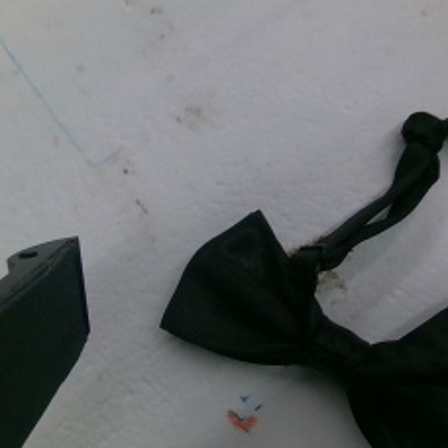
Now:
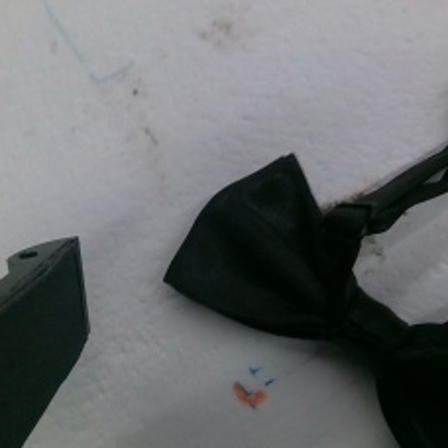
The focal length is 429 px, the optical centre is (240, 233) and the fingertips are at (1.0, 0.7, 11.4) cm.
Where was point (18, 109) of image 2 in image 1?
[29, 194]
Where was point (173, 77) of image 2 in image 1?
[157, 156]
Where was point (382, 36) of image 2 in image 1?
[325, 106]
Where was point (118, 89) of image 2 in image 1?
[112, 170]
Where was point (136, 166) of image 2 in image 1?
[131, 232]
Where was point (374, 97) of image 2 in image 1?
[324, 156]
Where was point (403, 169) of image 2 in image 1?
[354, 213]
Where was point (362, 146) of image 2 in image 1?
[318, 197]
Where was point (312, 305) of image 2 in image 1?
[285, 334]
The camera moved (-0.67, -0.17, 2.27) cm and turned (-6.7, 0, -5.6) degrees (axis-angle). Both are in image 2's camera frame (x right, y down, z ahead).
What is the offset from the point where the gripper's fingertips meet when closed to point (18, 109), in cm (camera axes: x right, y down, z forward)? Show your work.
Match in image 1: (29, 194)
Lens distortion: small
Without the rotation = (29, 194) rotated by (6.7, 0, 5.6) degrees = (32, 122)
Disparity in x = 32 - 18 = 14 px
Pixels from centre = 32 - 240 = -208 px
Depth = (focal length * move right - pixels from centre * move ahead) / disparity = (429 * (-0.67) - (-208) * 2.27) / 14 = (-287.43 - (-472.16)) / 14 = 184.73 / 14 = 13.2 cm
Right of the camera = (x - centre x) * depth / focal length = (18 - 240) * 13.2 / 429 = -6.8 cm
Down from the camera = (y - centre y) * depth / focal length = (109 - 233) * 13.2 / 429 = -3.8 cm
Offset = (right, down, depth) - fingertips = (-6.8, -3.8, 13.2) - (1.0, 0.7, 11.4) = (-7.8, -4.5, 1.8) cm
Would closing now pinch that exact spot? no
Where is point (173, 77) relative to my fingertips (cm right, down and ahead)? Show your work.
Match in image 1: (157, 156)
Lens distortion: small
Without the rotation = (157, 156) rotated by (6.7, 0, 5.6) degrees = (165, 95)
Disparity in y = 95 - 77 = 18 px
Pixels from centre = 95 - 233 = -138 px
Depth = (focal length * move down - pixels from centre * move ahead) / disparity = (429 * (-0.17) - (-138) * 2.27) / 18 = (-72.93 - (-313.26)) / 18 = 240.33 / 18 = 13.4 cm
Right of the camera = (x - centre x) * depth / focal length = (173 - 240) * 13.4 / 429 = -2.1 cm
Down from the camera = (y - centre y) * depth / focal length = (77 - 233) * 13.4 / 429 = -4.9 cm
Offset = (right, down, depth) - fingertips = (-2.1, -4.9, 13.4) - (1.0, 0.7, 11.4) = (-3.1, -5.6, 2.0) cm
Would closing now pinch that exact spot? no
